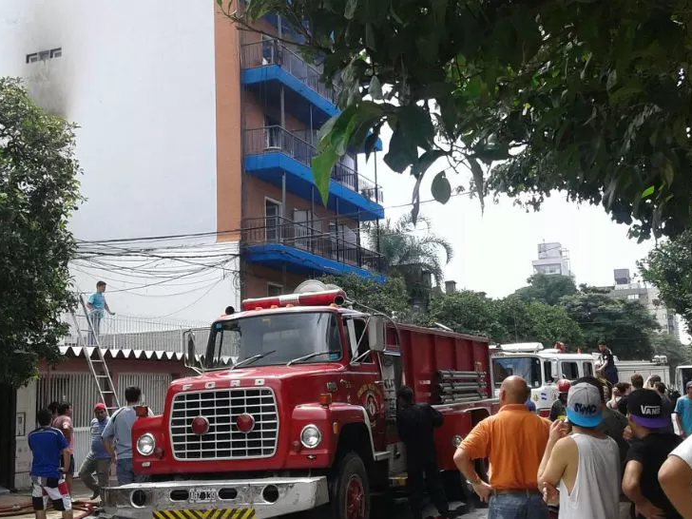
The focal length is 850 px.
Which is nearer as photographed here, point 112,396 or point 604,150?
point 604,150

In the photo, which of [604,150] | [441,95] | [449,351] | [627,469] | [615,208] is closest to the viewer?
[441,95]

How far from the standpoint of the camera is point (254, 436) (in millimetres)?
8905

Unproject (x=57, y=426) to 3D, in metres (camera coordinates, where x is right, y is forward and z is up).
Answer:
(-4.44, 12.89, -2.56)

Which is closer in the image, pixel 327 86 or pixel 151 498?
pixel 327 86

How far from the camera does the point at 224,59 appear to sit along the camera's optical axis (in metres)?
26.7

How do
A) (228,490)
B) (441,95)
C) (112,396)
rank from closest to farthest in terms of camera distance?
(441,95)
(228,490)
(112,396)

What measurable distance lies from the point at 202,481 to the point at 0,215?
4589 millimetres

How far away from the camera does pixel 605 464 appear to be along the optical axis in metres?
5.03

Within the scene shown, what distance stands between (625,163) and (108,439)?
8.93 metres

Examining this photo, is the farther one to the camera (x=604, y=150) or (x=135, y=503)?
(x=135, y=503)

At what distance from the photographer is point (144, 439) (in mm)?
9383

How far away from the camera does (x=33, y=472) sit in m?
10.3

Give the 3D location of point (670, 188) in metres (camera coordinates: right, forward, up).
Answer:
(1.52, 4.00, 0.33)

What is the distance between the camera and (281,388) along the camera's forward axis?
8.86m

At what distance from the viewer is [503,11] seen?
12.2 feet

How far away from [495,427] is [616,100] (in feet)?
9.38

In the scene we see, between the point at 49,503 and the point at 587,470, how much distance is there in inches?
439

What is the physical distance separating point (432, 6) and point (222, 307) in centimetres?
2316

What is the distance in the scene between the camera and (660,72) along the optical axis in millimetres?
4314

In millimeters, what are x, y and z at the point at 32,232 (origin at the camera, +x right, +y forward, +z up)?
(-4324, 11566, 374)

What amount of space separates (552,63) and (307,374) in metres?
4.89

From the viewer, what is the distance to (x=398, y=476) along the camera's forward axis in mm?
10524
